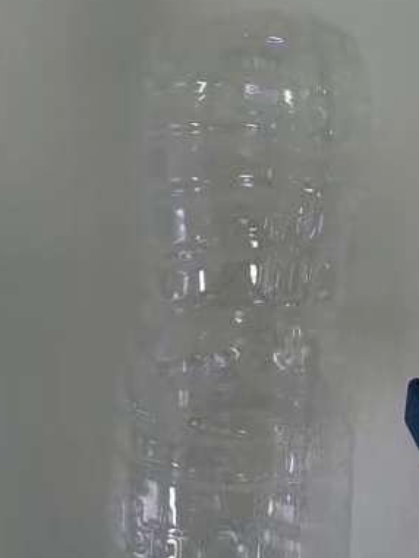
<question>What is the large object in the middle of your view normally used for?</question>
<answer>It is normally used for holding drinks such as water.</answer>
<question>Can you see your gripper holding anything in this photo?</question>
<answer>No, I can't see my gripper holding anything here.</answer>
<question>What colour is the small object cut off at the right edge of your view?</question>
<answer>Dark blue</answer>
<question>So how far away from us is pixel (x=371, y=409) in this picture?</question>
<answer>0.185 m</answer>
